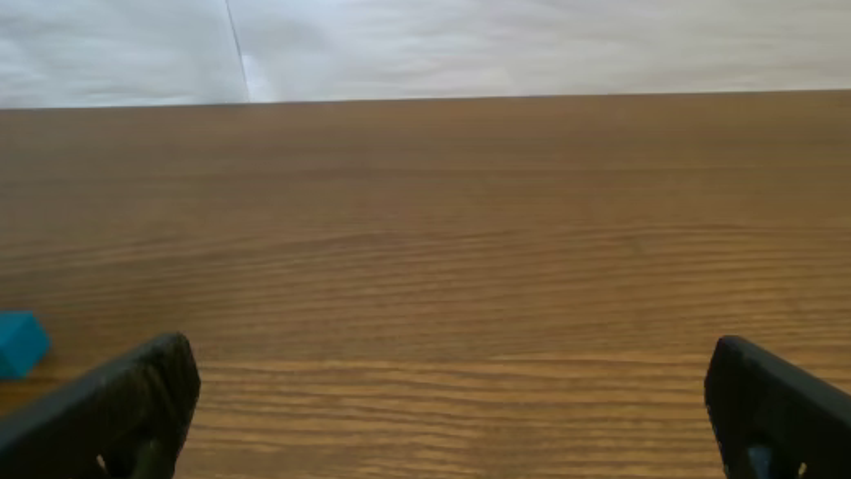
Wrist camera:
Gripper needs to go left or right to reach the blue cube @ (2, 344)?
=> Left.
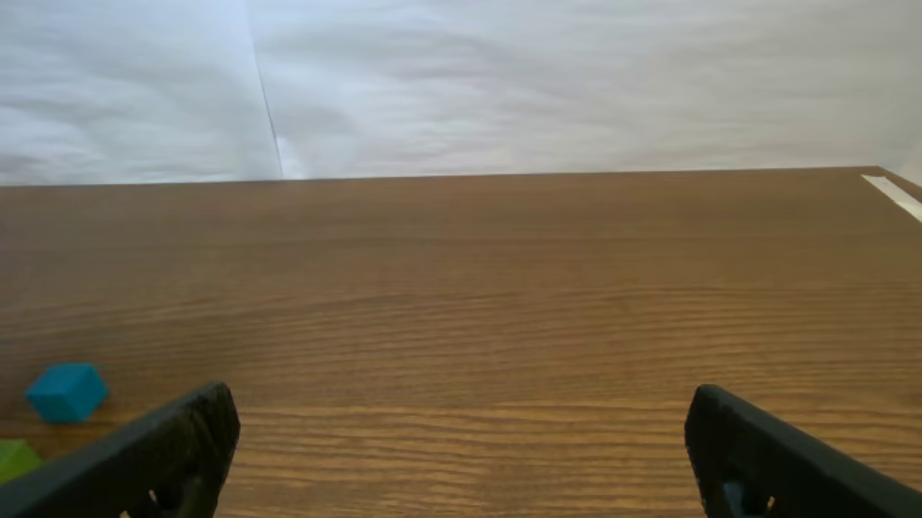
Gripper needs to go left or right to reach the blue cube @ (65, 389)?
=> Left.
